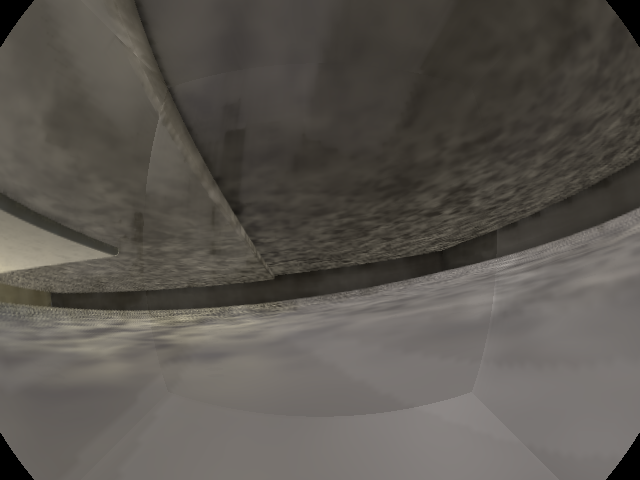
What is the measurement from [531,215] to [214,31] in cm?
121.7

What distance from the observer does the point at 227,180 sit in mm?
227

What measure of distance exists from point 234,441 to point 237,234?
35.7cm

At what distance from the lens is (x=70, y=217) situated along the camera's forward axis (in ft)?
0.510

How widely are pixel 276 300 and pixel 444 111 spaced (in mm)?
1222

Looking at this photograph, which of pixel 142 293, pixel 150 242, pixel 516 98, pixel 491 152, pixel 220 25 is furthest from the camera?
pixel 142 293

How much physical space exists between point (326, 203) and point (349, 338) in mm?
274

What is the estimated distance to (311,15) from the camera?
2.95 inches

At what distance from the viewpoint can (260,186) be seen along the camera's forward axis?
255 millimetres

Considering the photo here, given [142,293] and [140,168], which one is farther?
[142,293]

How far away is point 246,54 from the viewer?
0.093 metres

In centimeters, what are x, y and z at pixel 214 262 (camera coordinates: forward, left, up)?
(54.9, 27.9, -6.0)

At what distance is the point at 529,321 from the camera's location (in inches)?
1.52

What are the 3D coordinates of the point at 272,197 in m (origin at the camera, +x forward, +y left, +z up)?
(0.290, 0.063, 0.056)

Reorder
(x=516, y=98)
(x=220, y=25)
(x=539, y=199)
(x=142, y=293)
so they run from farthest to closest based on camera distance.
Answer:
(x=142, y=293) > (x=539, y=199) > (x=516, y=98) > (x=220, y=25)

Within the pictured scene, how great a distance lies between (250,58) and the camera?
0.097 metres

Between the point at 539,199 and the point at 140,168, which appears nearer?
the point at 140,168

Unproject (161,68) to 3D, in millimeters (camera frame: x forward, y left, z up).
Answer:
(81, 93, 101)

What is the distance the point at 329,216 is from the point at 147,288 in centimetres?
122.5

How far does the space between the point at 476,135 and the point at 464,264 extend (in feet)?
4.293

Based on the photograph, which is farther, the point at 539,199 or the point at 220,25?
the point at 539,199

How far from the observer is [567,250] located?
14.0 centimetres

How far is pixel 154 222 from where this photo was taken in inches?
9.47
